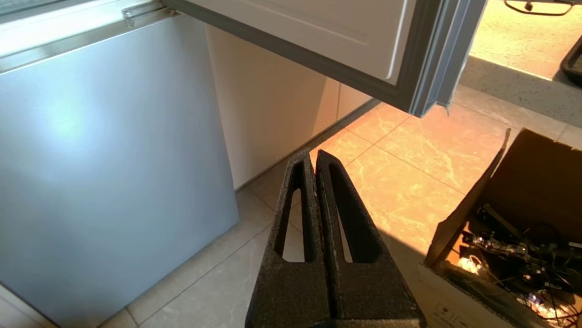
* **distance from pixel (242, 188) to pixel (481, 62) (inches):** 40.3
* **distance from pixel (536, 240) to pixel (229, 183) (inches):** 39.2
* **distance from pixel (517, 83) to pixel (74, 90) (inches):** 28.2
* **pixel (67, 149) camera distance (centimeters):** 64.6
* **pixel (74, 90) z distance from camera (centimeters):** 60.5
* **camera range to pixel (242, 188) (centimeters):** 133.7
